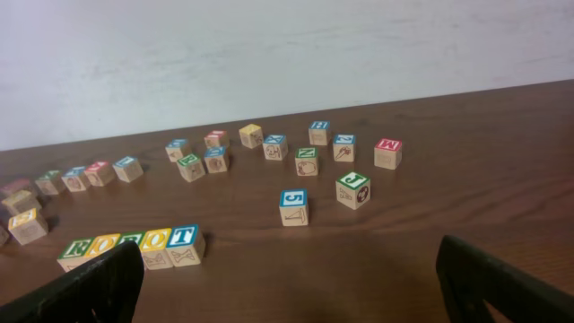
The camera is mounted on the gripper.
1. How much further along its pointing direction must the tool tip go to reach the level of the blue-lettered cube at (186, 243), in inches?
approx. 6.4 in
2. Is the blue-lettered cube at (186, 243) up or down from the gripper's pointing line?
down
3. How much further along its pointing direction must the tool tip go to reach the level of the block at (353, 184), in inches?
approx. 8.9 in
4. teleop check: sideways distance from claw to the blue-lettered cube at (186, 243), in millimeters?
left 102 mm
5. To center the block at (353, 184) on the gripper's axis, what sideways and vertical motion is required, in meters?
right 0.080 m; down 0.095 m
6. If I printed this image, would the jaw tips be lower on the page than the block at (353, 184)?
yes
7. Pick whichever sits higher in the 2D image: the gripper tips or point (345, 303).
the gripper tips
